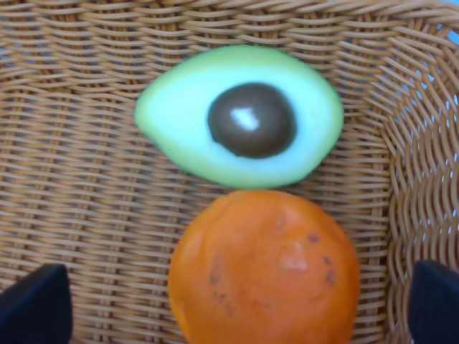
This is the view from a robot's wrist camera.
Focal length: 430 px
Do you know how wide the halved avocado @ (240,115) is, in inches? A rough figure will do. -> The width across the halved avocado @ (240,115) works out to 3 in.
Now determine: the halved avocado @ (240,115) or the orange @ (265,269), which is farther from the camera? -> Measured from the camera, the farther of the halved avocado @ (240,115) and the orange @ (265,269) is the halved avocado.
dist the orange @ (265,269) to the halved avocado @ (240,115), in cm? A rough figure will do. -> The distance of the orange @ (265,269) from the halved avocado @ (240,115) is about 6 cm.
